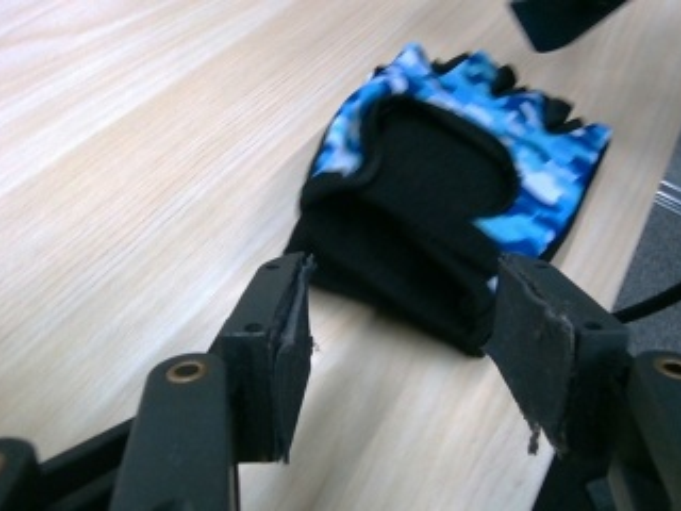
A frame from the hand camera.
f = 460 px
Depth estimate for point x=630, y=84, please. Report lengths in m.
0.221 metres
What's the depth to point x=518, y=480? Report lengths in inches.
4.9 inches
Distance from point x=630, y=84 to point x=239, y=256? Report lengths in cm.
20.9 centimetres
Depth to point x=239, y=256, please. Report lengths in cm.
15.4 centimetres
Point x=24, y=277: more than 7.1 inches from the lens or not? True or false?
False
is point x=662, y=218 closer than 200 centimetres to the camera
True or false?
True
